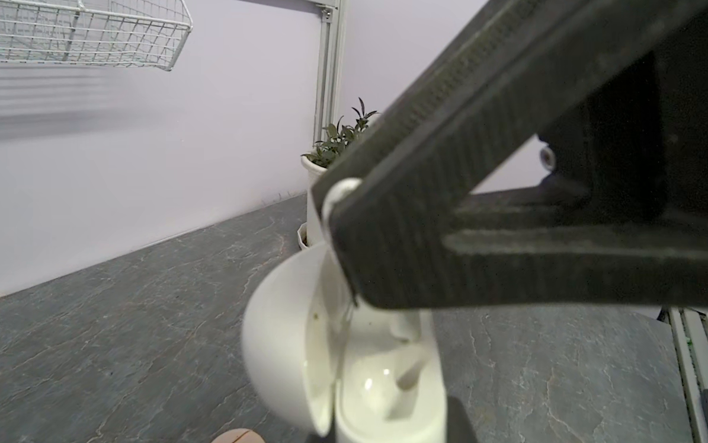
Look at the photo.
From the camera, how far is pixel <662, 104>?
2.5 inches
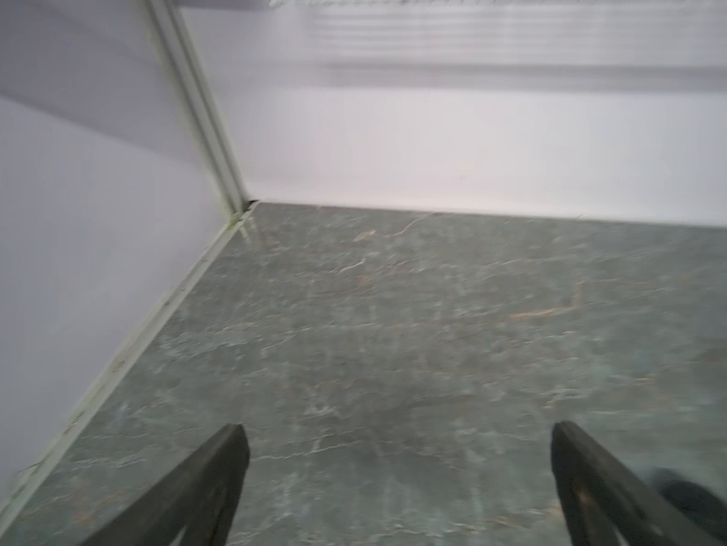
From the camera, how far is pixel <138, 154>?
16.1 inches
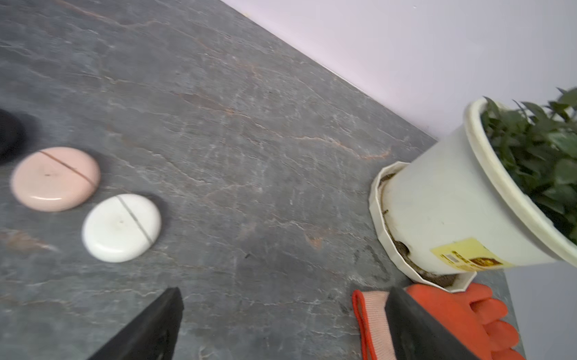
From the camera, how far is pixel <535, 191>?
7.3 inches
